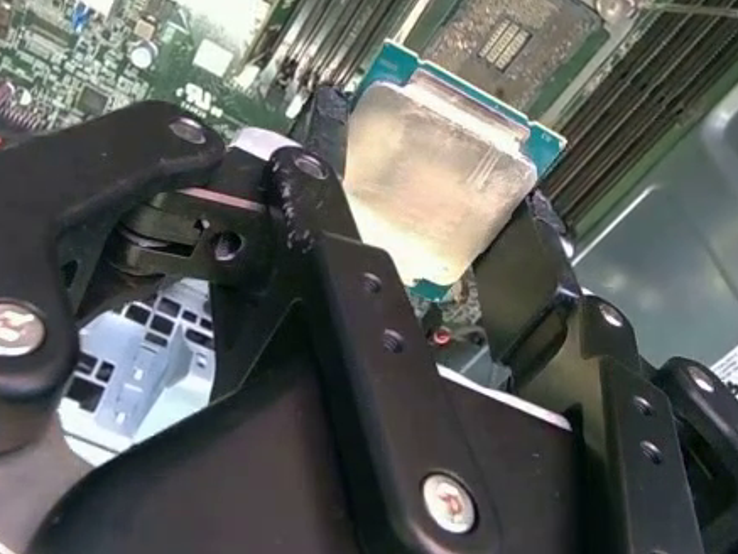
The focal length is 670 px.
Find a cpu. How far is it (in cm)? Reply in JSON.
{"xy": [438, 173], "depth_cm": 14.2}
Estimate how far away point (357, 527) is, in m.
0.062
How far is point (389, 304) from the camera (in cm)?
8.4
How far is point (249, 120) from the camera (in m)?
0.287
